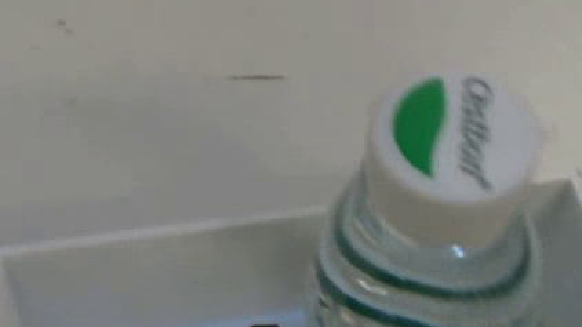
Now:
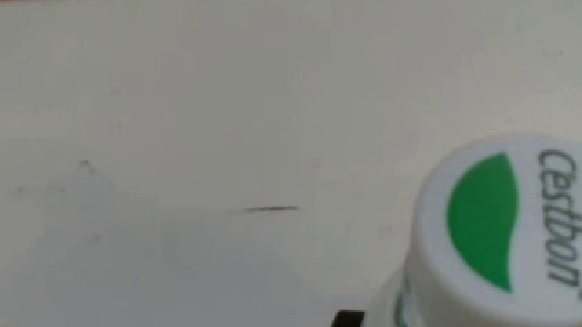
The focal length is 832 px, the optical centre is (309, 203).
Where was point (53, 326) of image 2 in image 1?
[21, 187]
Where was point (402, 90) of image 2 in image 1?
out of view
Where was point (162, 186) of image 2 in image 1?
[140, 51]
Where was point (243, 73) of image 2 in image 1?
out of view
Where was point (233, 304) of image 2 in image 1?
[210, 172]
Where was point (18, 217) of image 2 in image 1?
out of view
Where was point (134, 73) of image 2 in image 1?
out of view
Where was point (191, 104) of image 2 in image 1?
out of view
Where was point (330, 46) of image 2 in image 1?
out of view
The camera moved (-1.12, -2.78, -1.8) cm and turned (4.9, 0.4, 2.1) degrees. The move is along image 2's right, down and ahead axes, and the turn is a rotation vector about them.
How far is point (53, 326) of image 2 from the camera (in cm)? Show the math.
In image 1: (21, 187)
Lens distortion: small
With the camera's turn undone = (21, 187) rotated by (-4.9, -0.4, -2.1) degrees = (15, 269)
Disparity in y = 269 − 326 = -57 px
Pixels from centre = 269 − 203 = 66 px
Depth = (focal length × move down − pixels from centre × move ahead) / disparity = (832 × (-2.78) − 66 × (-1.8)) / (-57) = (-2312.96 − (-118.8)) / (-57) = -2194.16 / (-57) = 38.5 cm
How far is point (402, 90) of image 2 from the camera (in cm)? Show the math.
In image 1: out of view, so can't triangulate
Estimated depth ≈ 46.3 cm
